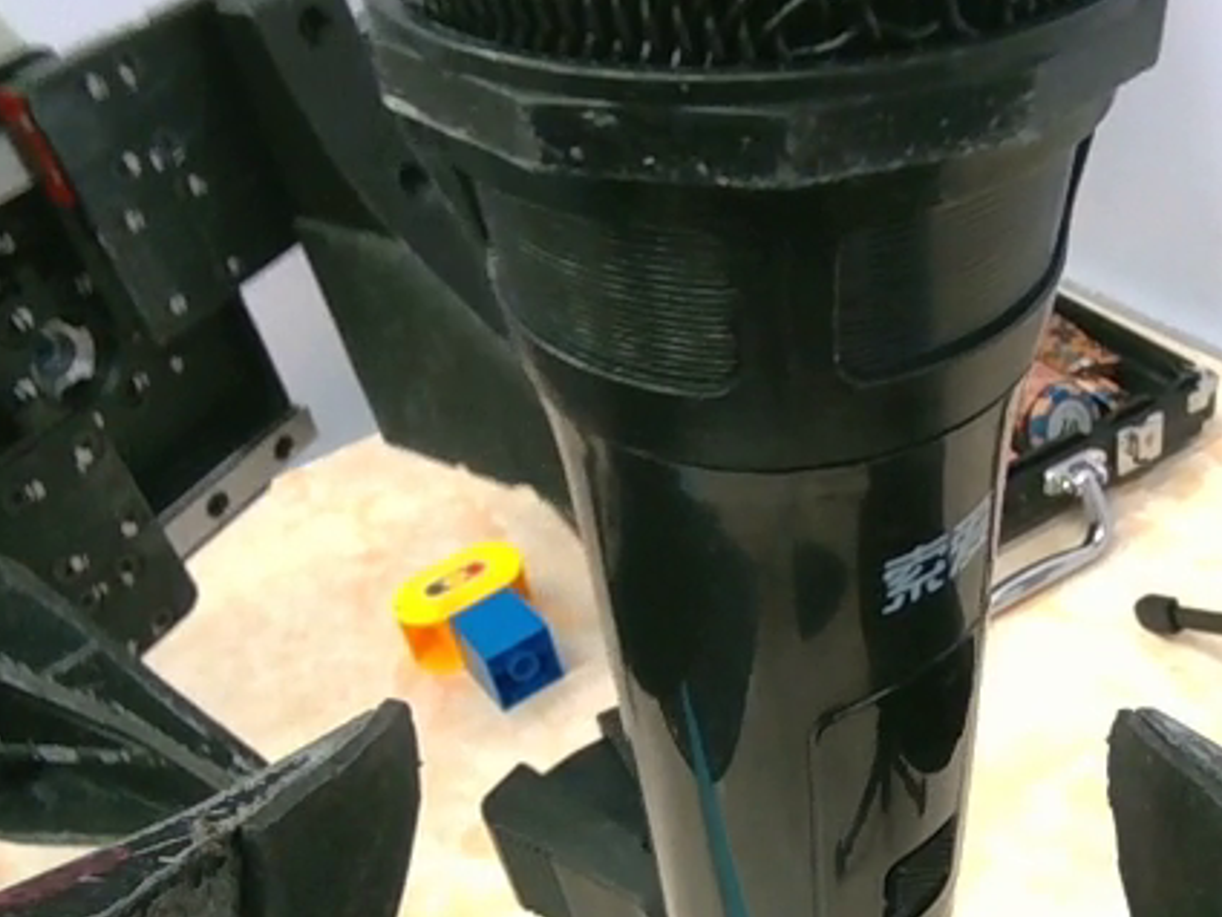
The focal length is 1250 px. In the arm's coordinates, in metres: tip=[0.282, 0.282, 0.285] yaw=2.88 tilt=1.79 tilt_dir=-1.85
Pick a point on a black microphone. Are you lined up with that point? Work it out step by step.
Black microphone: at (747, 76)
Where the gripper would land if lowered straight down: below the picture
Error right in the picture ≈ 0.009 m
Error up in the picture ≈ -0.030 m (measured in the arm's xy plane; from this camera angle, the point appears above the landing spot)
Picture right, in the arm's axes = (cos(yaw), sin(yaw)) = (cos(2.88), sin(2.88)) = (-0.966, 0.259)
Picture up, in the arm's axes = (-sin(yaw), cos(yaw)) = (-0.259, -0.966)
Move = error right × picture right + error up × picture up = 0.009 × (-0.966, 0.259) + (-0.030) × (-0.259, -0.966) = (-0.001, 0.031) m
Goal = tip + move = (0.282, 0.282) + (-0.001, 0.031) = (0.281, 0.313) m
Distance to move = √((-0.001)² + 0.031²) = 0.031 m
Lined up (within 0.02 m)? 0.031 ≥ 0.02, so no
